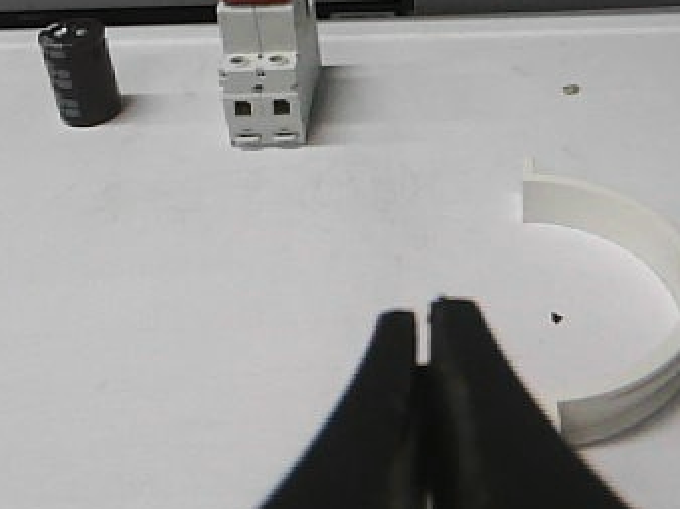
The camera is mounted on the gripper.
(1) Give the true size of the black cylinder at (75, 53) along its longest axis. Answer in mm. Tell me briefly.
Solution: The maximum extent of the black cylinder at (75, 53) is roughly 51 mm.
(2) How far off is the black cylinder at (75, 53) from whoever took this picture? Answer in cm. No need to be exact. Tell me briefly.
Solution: The black cylinder at (75, 53) has a depth from the camera of 48 cm.
